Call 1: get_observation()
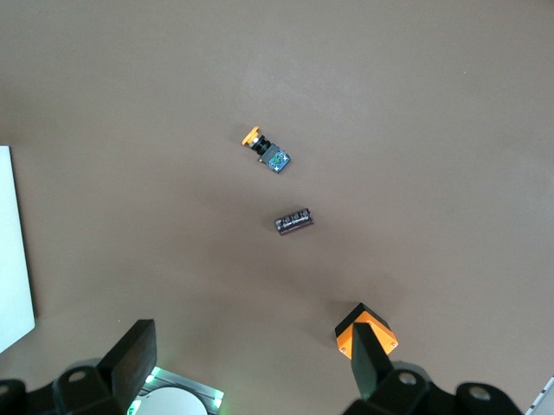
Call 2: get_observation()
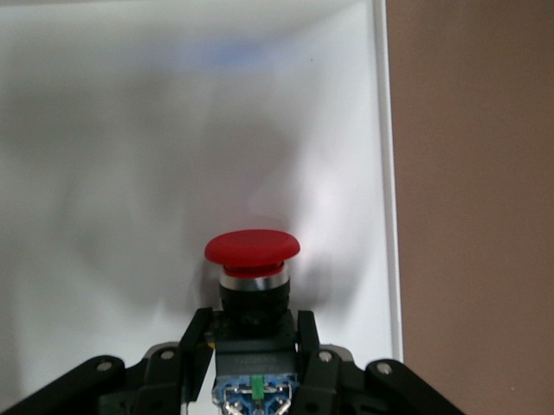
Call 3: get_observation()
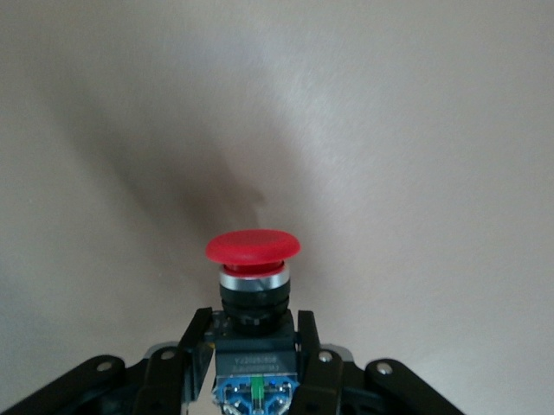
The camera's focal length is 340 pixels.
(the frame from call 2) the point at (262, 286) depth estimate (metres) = 0.14
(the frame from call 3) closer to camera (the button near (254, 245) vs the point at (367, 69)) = button near (254, 245)
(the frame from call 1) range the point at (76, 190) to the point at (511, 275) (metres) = 0.80
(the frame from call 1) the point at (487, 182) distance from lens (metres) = 0.57
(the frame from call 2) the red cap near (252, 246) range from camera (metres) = 0.14
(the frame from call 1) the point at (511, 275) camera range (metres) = 0.60
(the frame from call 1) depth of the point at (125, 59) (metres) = 0.55
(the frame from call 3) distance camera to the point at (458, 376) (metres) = 0.23
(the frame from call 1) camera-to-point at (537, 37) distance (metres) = 0.52
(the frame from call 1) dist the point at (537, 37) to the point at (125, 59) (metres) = 0.65
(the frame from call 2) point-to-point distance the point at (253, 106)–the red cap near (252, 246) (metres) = 0.07
